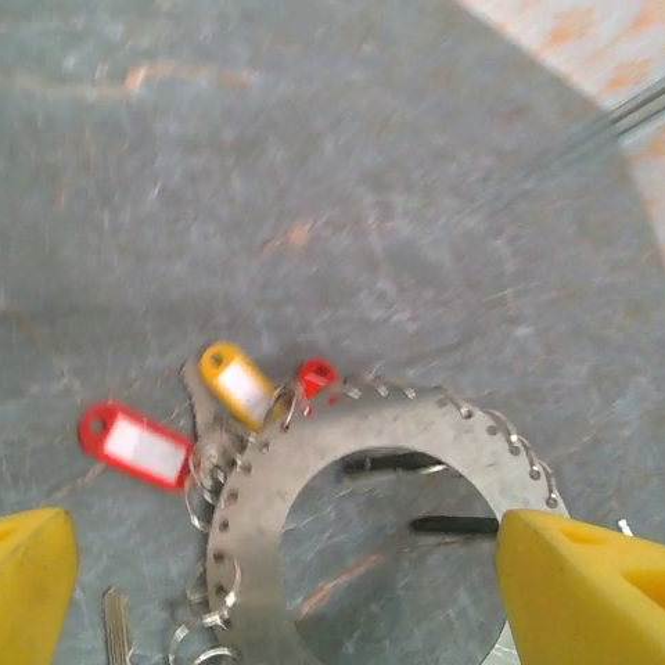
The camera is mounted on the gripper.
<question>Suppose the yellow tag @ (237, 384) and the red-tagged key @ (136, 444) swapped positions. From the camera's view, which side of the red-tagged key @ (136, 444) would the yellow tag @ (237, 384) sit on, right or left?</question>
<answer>left</answer>
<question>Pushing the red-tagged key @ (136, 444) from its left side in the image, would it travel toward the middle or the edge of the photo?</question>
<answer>the middle</answer>
